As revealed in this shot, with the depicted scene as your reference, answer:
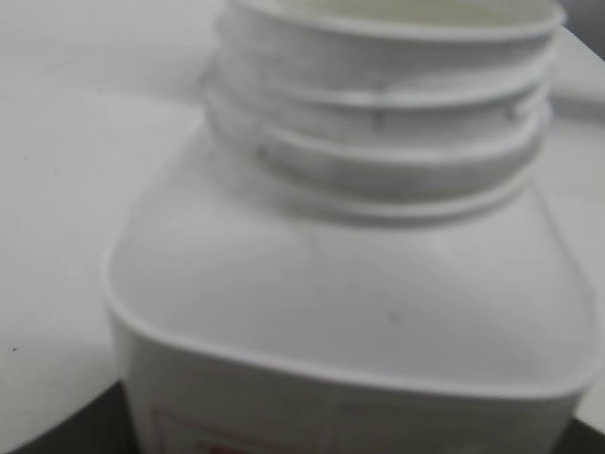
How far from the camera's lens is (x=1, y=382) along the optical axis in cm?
15.9

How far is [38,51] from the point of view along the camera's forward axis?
0.31 meters

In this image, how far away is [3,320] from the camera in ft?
0.57

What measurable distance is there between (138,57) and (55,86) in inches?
2.44

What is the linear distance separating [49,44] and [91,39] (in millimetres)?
27

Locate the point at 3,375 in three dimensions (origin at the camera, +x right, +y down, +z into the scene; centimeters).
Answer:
(-10.4, 5.5, 16.0)

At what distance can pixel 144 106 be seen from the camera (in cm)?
28.7

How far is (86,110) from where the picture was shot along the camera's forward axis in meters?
0.28

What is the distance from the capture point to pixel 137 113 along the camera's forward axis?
0.921 feet

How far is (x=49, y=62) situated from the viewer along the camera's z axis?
11.81 inches

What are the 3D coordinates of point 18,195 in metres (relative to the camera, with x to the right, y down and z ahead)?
(-0.136, -0.009, 0.221)

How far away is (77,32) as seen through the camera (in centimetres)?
33.1

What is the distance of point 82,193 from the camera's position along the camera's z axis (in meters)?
0.23

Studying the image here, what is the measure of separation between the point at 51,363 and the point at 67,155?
0.12 metres

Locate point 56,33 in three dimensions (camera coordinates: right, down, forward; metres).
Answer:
(-0.173, -0.125, 0.325)
